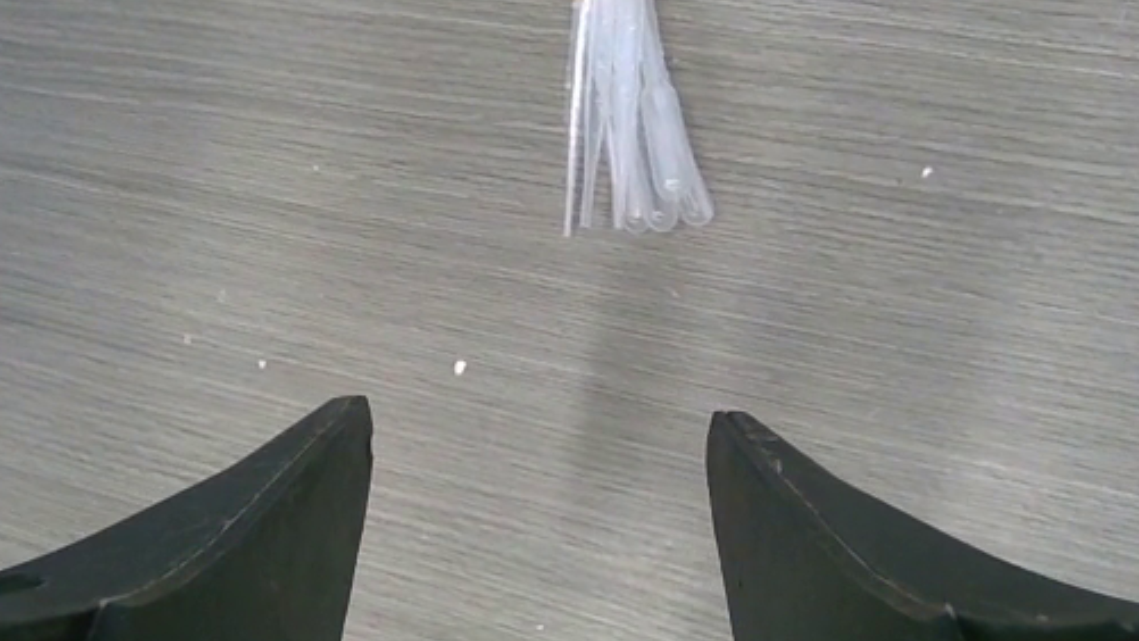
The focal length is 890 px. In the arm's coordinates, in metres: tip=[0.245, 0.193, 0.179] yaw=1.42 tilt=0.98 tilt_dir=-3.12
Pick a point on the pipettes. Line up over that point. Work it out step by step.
Pipettes: pixel (621, 98)
Spot straight below the gripper: (662, 414)
Offset right in the image ≈ -0.007 m
Offset up in the image ≈ 0.102 m
Image right, in the arm's axes = (cos(yaw), sin(yaw)) = (cos(1.42), sin(1.42)) = (0.150, 0.989)
Image up, in the arm's axes = (-sin(yaw), cos(yaw)) = (-0.989, 0.150)
Move = offset right × image right + offset up × image up = -0.007 × (0.150, 0.989) + 0.102 × (-0.989, 0.150) = (-0.102, 0.008) m
Target = tip + move = (0.245, 0.193) + (-0.102, 0.008) = (0.143, 0.201) m
Distance to move = √((-0.102)² + 0.008²) = 0.102 m
Lined up before moving (within 0.02 m)? 0.102 ≥ 0.02, so no
